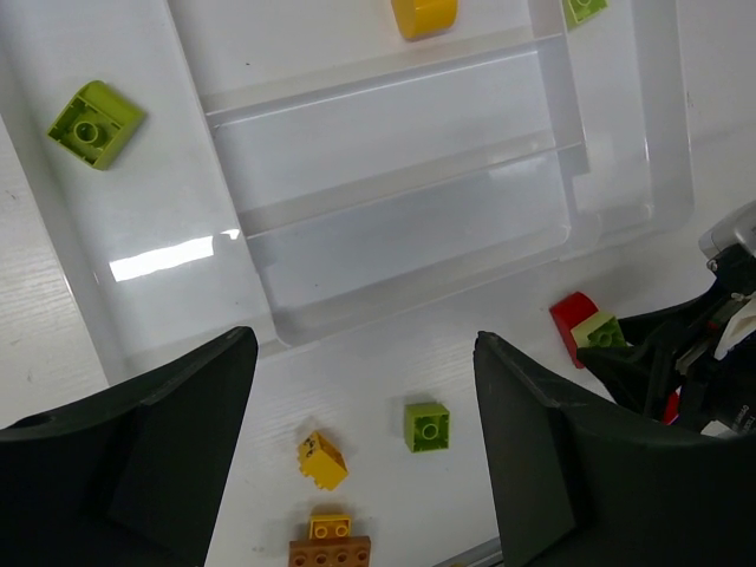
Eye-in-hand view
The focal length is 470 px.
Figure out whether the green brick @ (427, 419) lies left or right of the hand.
Confirmed: right.

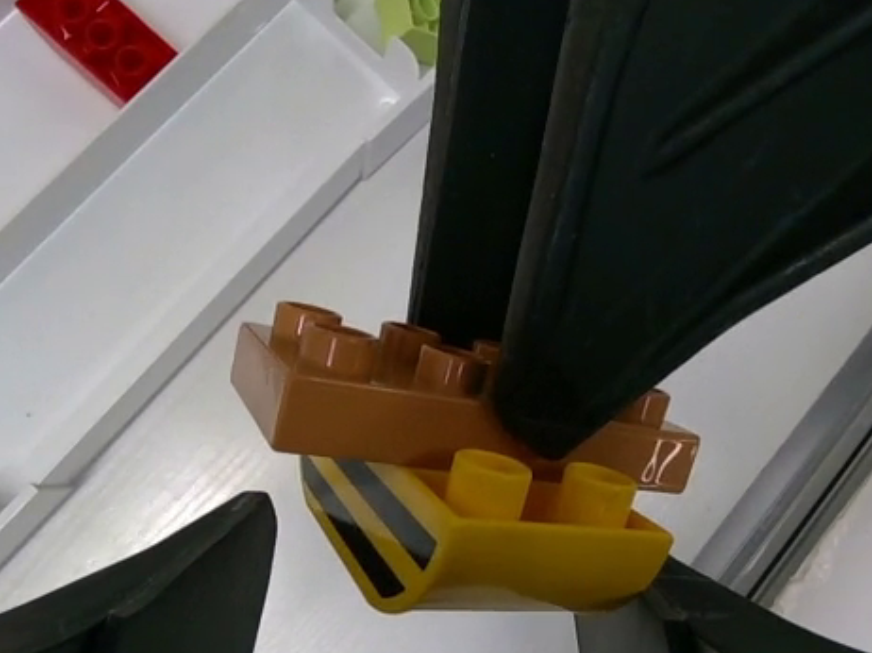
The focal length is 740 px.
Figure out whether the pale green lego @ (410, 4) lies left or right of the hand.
Confirmed: left.

